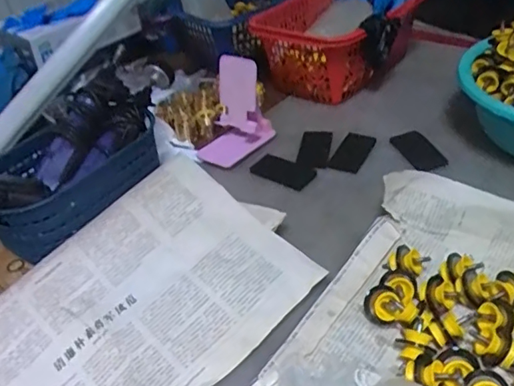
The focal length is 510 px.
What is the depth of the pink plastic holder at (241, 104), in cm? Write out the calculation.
Edge pixels: (251, 59), (224, 168)
Physical size: about 15.2 cm
Size in pixels = sqrt((251 - 224)^2 + (168 - 59)^2) = 112 px
Depth = focal length * physical size / size in pixels = 510 * 15.2 / 112 = 69.2 cm
